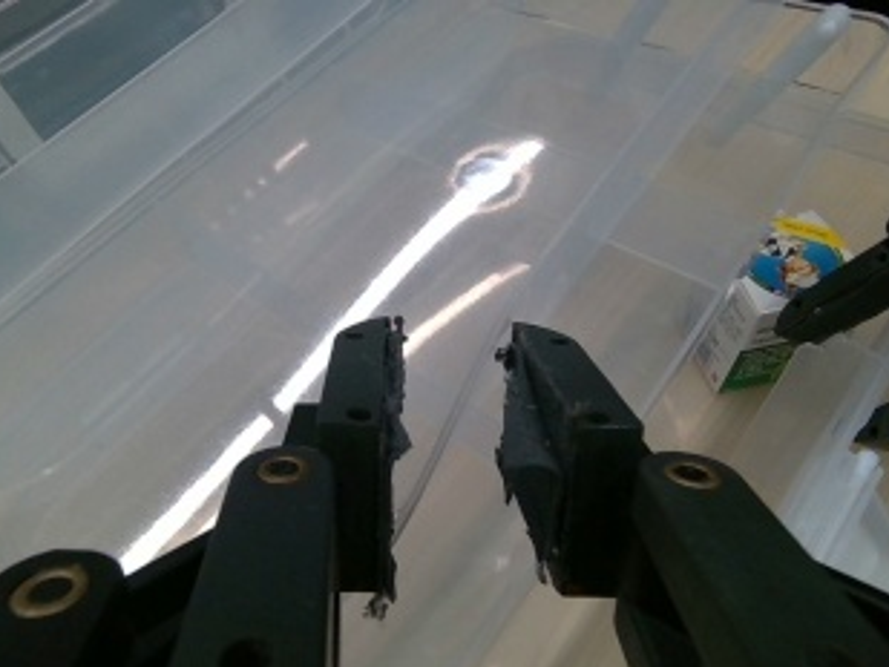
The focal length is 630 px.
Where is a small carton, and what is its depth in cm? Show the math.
Position in the image: (801, 254)
Opposite edges: (721, 390), (819, 217)
Apparent span = √((819 − 721)² + (390 − 217)²) = 199 px
Physical span ≈ 8.2 cm
Depth = focal length × physical span / apparent span = 630 × 8.2 / 199 = 26.0 cm
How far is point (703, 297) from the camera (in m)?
0.323
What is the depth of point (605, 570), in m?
0.075
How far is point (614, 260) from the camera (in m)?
0.346
